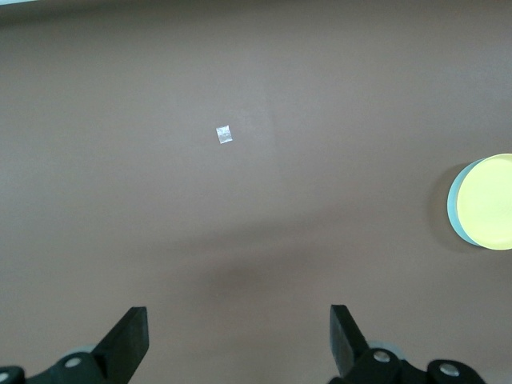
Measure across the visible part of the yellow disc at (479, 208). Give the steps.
Real size ~ 16.5 cm
Endpoints: (479, 160), (479, 246)
Size in pixels = 246 - 160 = 86 px
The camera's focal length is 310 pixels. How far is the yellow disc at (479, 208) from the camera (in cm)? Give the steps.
Depth = focal length * real size / size in pixels = 310 * 16.5 / 86 = 59.5 cm
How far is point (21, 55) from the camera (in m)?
0.55
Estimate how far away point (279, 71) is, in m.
0.58
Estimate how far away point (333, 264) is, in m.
0.62
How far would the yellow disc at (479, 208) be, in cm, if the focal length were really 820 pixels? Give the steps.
Depth = focal length * real size / size in pixels = 820 * 16.5 / 86 = 157.3 cm
